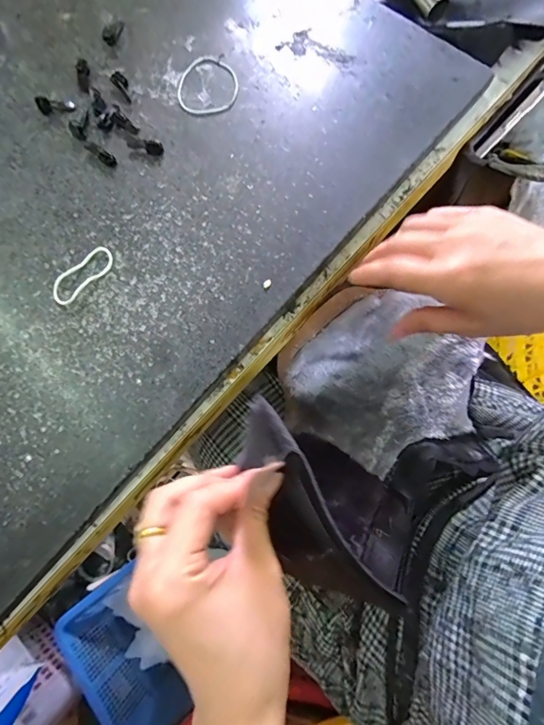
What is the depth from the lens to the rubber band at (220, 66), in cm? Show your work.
Opposite edges: (176, 87), (239, 87)
Real span parallel to the image plane ≈ 5.1 cm
Span in the image = 239 - 176 = 63 px
Focal length ≈ 400 px
Distance = focal length × real span / span in the image = 400 × 5.1 / 63 = 32.4 cm
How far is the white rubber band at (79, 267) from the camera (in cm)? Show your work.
Opposite edges: (53, 299), (111, 251)
Real span parallel to the image plane ≈ 5.4 cm
Span in the image = √((111 - 53)² + (299 - 251)²) = 75 px
Distance = focal length × real span / span in the image = 400 × 5.4 / 75 = 28.8 cm
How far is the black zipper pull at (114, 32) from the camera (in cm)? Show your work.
Opposite edges: (120, 20), (108, 46)
Real span parallel to the image plane ≈ 2.4 cm
Span in the image = √((120 - 108)² + (46 - 20)²) = 29 px
Distance = focal length × real span / span in the image = 400 × 2.4 / 29 = 33.1 cm
